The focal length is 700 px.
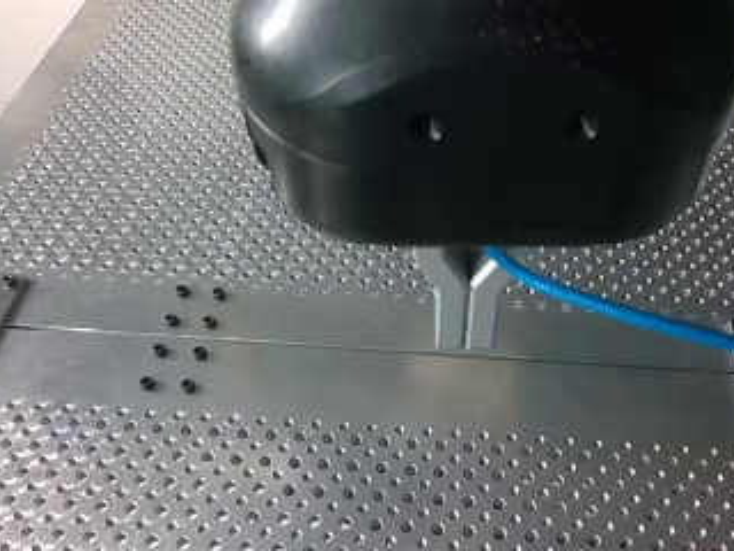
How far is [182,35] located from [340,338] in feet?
1.64

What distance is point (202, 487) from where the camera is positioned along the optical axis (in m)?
0.47

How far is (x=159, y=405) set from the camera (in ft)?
1.69

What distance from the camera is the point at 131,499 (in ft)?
1.53

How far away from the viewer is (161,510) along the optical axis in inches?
18.29

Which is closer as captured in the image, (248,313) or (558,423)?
(558,423)

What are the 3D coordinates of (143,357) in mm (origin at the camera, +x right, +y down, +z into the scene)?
(-170, 62, 544)

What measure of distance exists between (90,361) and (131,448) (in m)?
0.09

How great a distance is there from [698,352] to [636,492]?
13.8 cm

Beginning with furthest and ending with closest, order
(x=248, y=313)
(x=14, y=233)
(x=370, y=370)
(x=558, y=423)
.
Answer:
(x=14, y=233) > (x=248, y=313) > (x=370, y=370) > (x=558, y=423)

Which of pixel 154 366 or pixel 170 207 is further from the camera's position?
pixel 170 207

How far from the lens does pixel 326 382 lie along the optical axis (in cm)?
52.2

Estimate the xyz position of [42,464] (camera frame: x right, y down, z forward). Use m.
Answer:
(-0.219, 0.129, 0.486)

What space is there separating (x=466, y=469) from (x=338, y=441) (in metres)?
0.09

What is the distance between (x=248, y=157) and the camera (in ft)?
2.31

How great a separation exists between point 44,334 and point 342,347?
23.2cm

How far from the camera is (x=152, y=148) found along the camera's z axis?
71.8cm

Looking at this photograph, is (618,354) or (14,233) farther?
(14,233)

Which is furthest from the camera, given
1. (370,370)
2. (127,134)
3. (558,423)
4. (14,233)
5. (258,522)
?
(127,134)

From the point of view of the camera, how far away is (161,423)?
1.654ft

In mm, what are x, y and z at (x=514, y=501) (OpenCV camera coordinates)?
(98, 150, 452)

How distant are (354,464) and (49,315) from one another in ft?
0.92

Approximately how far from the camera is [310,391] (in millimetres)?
517
